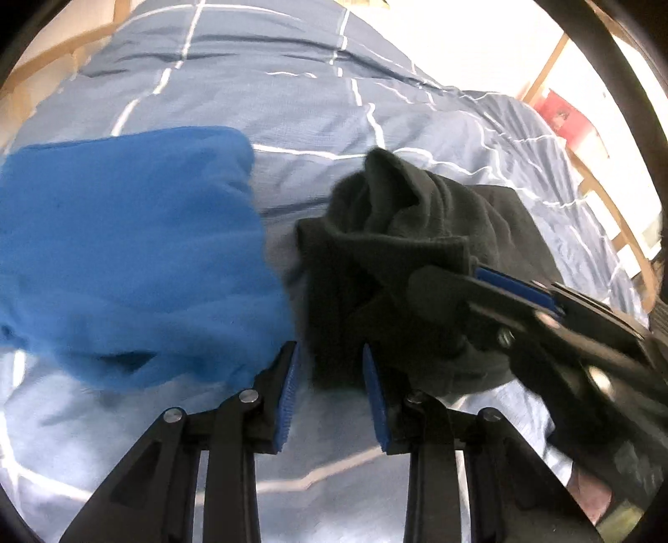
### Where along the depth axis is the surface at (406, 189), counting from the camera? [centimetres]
Roughly 9.6 centimetres.

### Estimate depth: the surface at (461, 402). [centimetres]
I'd estimate 15.6 centimetres.

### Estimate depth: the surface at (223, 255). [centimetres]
Estimated at 10.9 centimetres.

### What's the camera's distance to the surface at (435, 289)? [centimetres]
Somewhere near 7.5 centimetres.

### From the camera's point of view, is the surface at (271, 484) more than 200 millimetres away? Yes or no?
No

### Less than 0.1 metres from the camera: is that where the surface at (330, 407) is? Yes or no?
No

